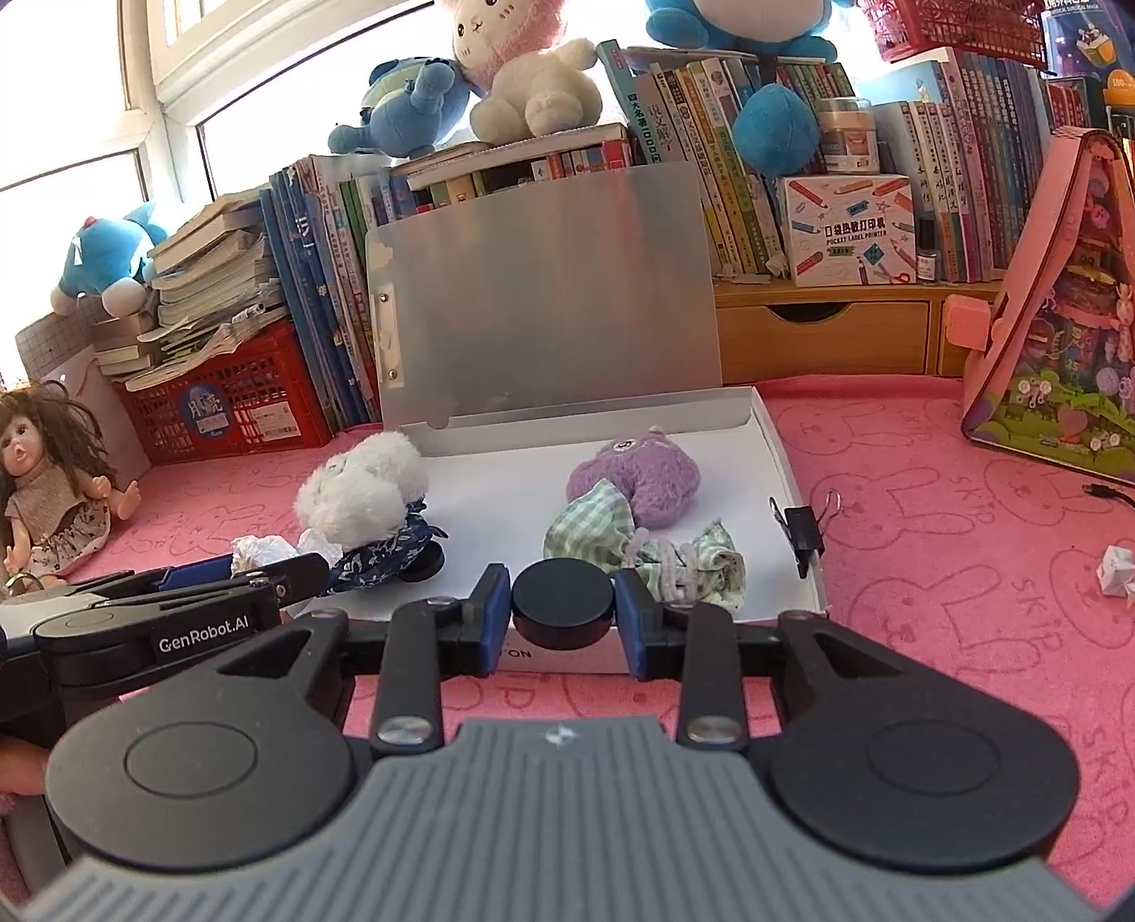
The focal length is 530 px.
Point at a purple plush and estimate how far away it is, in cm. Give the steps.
Pixel: (646, 476)
Edge pixels: (592, 457), (695, 494)
Size in pixels = sqrt((695 - 592)^2 + (494 - 457)^2) = 109 px
Physical size: about 6.9 cm
Distance from the camera = focal length * physical size / size in pixels = 530 * 6.9 / 109 = 33.6 cm
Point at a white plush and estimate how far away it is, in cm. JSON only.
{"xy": [362, 490], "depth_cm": 28.2}
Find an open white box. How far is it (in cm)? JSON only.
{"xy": [775, 456], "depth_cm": 30.2}
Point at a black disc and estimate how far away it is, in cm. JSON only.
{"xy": [565, 603], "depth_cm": 13.3}
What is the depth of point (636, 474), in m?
0.315
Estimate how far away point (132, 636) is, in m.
0.103
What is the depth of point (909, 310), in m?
0.377
